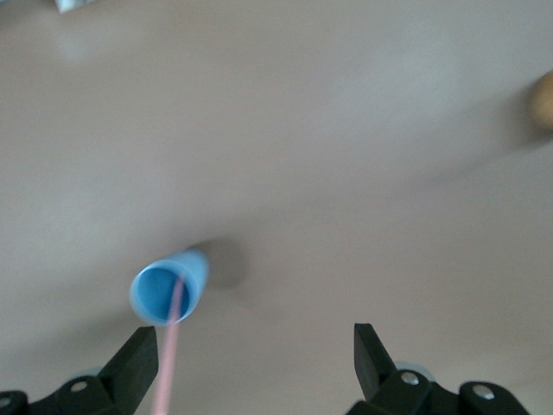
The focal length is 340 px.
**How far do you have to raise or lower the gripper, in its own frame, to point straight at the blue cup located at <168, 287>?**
Down 95 millimetres

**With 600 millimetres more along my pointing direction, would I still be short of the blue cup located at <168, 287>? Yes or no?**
no

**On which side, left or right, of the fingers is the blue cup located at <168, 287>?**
Left!

